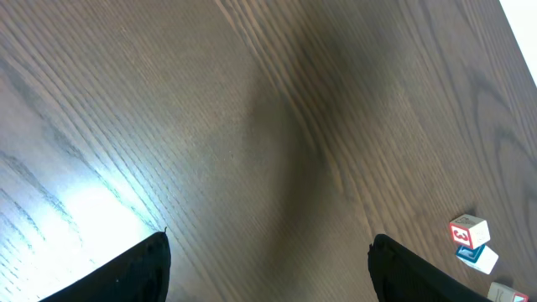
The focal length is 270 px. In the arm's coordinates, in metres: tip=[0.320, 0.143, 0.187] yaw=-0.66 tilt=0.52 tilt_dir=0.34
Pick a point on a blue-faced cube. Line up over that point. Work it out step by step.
Blue-faced cube: pixel (480, 258)
Where the gripper would land: (213, 178)
Gap right in the picture ≈ 0.341 m
Gap up in the picture ≈ -0.110 m
Picture right, in the arm's axes = (cos(yaw), sin(yaw)) = (cos(-0.66), sin(-0.66)) = (0.790, -0.613)
Picture up, in the arm's axes = (-sin(yaw), cos(yaw)) = (0.613, 0.790)
Move = gap right × picture right + gap up × picture up = 0.341 × (0.790, -0.613) + (-0.110) × (0.613, 0.790) = (0.202, -0.296) m
New position = tip + move = (0.320, 0.143) + (0.202, -0.296) = (0.522, -0.153) m
Length of the move = √(0.202² + (-0.296)²) = 0.358 m
Lined up before moving (within 0.02 m)? 0.358 ≥ 0.02, so no
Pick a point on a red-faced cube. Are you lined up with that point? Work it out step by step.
Red-faced cube: pixel (468, 227)
Where the gripper would land: (213, 178)
Gap right in the picture ≈ 0.323 m
Gap up in the picture ≈ -0.069 m
Picture right, in the arm's axes = (cos(yaw), sin(yaw)) = (cos(-0.66), sin(-0.66)) = (0.790, -0.613)
Picture up, in the arm's axes = (-sin(yaw), cos(yaw)) = (0.613, 0.790)
Move = gap right × picture right + gap up × picture up = 0.323 × (0.790, -0.613) + (-0.069) × (0.613, 0.790) = (0.213, -0.253) m
New position = tip + move = (0.320, 0.143) + (0.213, -0.253) = (0.533, -0.110) m
Length of the move = √(0.213² + (-0.253)²) = 0.331 m
Lined up (within 0.02 m)? 0.331 ≥ 0.02, so no
